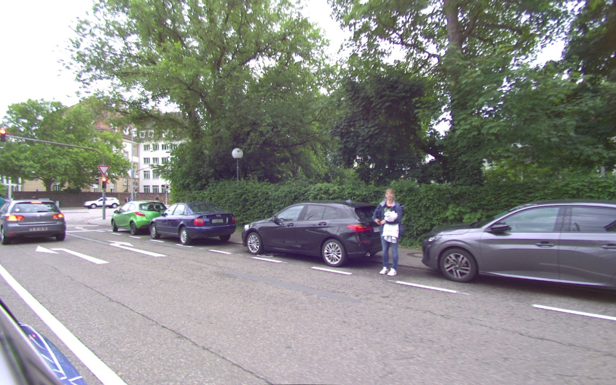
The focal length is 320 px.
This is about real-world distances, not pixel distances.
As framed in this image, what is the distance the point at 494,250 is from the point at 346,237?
8.93ft

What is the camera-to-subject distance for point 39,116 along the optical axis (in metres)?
46.7

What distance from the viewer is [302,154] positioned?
19.5 meters

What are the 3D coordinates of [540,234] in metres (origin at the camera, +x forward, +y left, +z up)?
(5.09, -3.77, -0.66)

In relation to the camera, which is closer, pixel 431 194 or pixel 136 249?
pixel 431 194

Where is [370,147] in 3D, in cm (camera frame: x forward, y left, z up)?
(1031, -215, 138)

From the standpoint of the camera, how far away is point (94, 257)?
816 cm

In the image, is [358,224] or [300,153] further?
[300,153]

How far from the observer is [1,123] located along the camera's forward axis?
46.6 m

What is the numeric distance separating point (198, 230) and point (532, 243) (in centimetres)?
864

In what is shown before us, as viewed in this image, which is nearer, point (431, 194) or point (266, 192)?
point (431, 194)

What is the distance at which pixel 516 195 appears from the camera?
785 centimetres

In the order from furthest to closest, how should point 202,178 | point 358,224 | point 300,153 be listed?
point 300,153 > point 202,178 > point 358,224

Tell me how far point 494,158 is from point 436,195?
1.83 metres

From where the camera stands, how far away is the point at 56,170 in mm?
44203

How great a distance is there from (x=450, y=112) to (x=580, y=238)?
387cm

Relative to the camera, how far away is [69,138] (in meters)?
47.7

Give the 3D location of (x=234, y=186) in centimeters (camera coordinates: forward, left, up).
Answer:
(1463, 314, 23)

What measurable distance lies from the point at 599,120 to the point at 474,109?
5170 millimetres

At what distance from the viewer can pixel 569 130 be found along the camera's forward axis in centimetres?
717

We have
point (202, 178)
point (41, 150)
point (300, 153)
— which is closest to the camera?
point (202, 178)

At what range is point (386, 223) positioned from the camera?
6255mm

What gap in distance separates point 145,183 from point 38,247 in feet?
242
